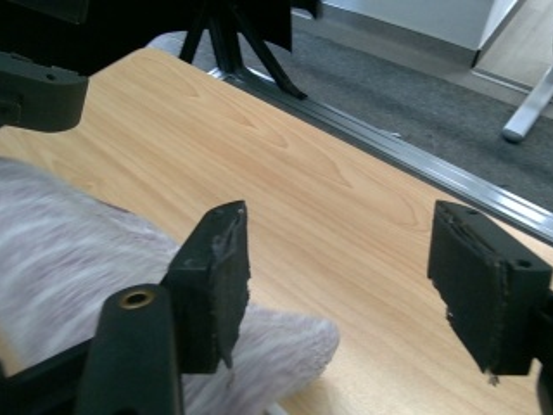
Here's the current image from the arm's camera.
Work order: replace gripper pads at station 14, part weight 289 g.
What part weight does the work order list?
289 g
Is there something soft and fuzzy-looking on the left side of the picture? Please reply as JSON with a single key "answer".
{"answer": "yes"}
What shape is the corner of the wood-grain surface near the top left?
Rounded
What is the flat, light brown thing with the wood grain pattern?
It is a tabletop with a wood-grain surface.
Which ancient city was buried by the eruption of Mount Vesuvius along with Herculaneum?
Pompeii
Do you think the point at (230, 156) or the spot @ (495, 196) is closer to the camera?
the point at (230, 156)
